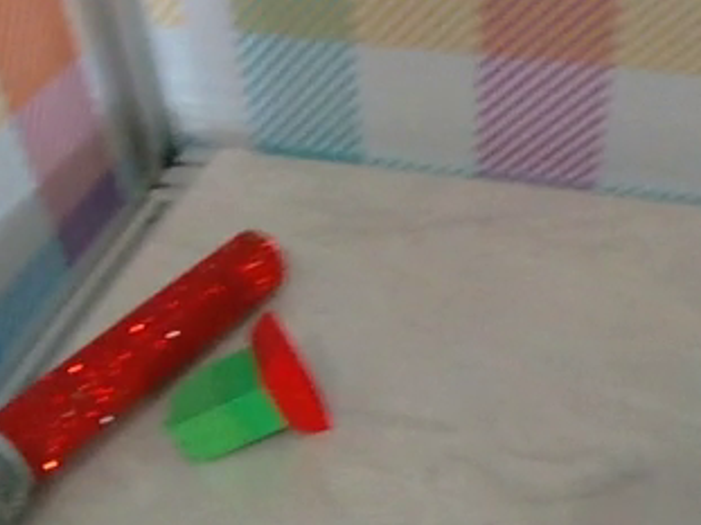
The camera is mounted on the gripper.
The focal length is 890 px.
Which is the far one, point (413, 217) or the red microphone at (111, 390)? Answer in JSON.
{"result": "point (413, 217)"}
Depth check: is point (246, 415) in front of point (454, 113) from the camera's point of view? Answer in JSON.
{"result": true}
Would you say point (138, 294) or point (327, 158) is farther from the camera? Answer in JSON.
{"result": "point (327, 158)"}
